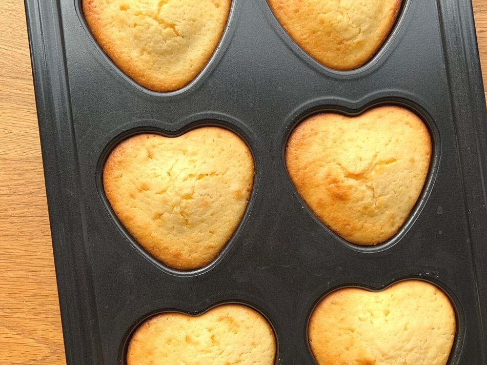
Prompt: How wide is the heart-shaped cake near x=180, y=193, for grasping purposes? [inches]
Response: 2.9 in

